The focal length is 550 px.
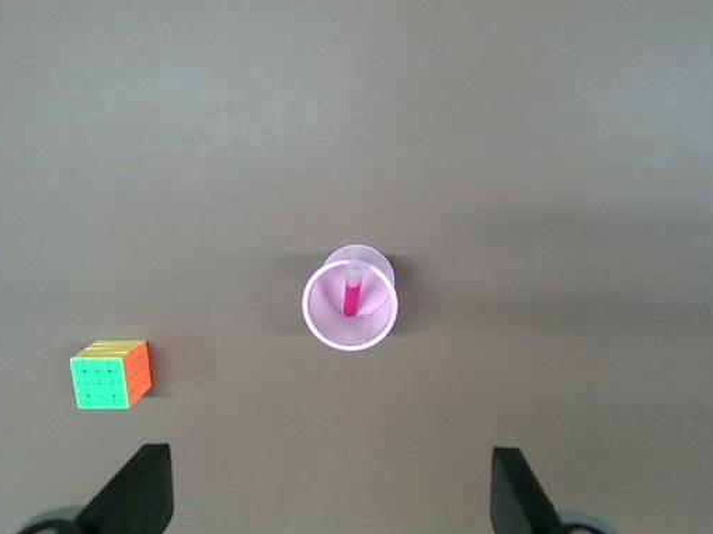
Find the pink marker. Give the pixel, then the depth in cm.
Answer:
(352, 299), 56.2 cm

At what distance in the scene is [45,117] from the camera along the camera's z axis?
602 millimetres

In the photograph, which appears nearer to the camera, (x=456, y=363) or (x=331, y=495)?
(x=456, y=363)

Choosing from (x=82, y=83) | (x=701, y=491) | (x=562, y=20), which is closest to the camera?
(x=562, y=20)

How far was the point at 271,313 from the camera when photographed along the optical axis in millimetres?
629

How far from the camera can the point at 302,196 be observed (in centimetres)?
59.8

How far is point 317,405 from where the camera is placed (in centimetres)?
64.8

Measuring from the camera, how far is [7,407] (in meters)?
0.681

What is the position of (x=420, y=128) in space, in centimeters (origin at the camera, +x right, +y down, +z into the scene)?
(6.7, -14.6, 57.3)

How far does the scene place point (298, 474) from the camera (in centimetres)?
67.0

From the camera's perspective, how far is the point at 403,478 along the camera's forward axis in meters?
0.660

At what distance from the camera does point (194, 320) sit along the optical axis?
2.094 ft

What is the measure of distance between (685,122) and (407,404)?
16.78 inches

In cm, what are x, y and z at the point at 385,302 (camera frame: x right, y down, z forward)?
(3.1, 3.8, 59.0)

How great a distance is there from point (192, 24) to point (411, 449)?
535 millimetres

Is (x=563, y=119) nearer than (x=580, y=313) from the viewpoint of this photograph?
Yes

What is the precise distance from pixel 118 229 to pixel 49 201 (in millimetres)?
84

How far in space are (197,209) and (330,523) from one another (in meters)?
0.421
